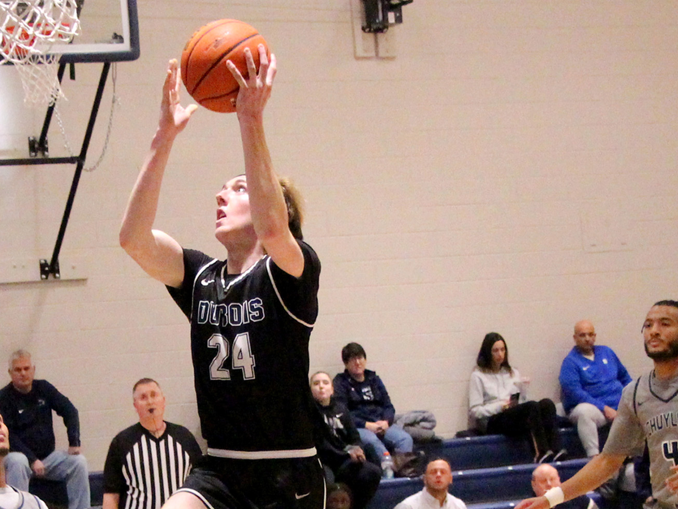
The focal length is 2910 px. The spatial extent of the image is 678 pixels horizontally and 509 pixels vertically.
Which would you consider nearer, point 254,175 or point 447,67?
point 254,175

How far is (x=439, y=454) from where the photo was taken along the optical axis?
24.3m

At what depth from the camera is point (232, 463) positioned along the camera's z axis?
807 cm

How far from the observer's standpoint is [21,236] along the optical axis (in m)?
23.2

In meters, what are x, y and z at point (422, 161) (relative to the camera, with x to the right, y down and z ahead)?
(0.74, -0.83, 25.94)

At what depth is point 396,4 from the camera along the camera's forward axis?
25344 mm

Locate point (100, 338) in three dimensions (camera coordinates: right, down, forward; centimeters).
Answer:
(-195, 68, 2372)

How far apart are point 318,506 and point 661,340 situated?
345 cm

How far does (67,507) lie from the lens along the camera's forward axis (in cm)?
2200

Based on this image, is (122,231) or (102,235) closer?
(122,231)

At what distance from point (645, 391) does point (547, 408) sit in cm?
1257

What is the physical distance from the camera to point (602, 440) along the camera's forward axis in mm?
24828

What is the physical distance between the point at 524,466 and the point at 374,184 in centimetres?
337

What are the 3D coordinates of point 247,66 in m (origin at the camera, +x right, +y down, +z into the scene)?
(-0.24, -0.50, 7.78)

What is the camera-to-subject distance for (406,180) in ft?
84.7

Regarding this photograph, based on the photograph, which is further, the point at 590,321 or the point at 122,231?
the point at 590,321

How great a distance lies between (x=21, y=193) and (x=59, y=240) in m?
0.53

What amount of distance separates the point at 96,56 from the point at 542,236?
9.58m

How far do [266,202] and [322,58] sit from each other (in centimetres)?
1793

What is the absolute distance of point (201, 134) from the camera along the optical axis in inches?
964

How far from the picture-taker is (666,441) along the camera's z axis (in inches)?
450
